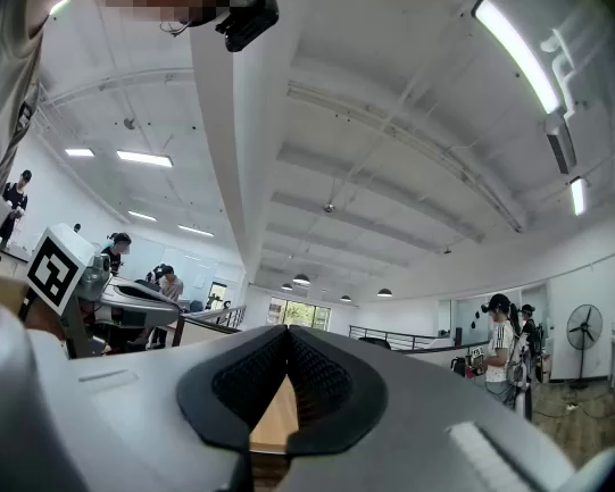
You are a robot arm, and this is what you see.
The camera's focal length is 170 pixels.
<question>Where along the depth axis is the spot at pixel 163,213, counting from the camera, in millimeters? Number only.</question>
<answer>4896</answer>
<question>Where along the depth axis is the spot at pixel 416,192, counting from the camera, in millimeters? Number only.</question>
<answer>3063</answer>
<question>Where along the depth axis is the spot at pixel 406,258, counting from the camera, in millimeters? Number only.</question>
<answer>6136</answer>
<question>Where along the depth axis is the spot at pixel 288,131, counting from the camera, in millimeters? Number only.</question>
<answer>2305</answer>
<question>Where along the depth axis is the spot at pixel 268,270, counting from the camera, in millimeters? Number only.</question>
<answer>6585</answer>
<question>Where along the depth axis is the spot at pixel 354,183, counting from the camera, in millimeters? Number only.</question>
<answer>2938</answer>
